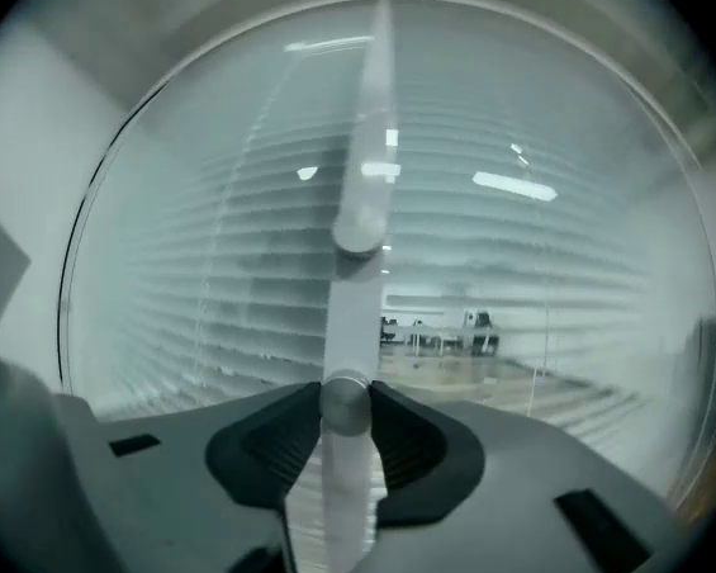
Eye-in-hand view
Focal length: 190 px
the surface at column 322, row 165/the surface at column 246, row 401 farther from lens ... The surface at column 322, row 165
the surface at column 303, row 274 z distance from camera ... 15.6 centimeters
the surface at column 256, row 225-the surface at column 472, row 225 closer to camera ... The surface at column 472, row 225
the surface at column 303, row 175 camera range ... 17.5 centimeters
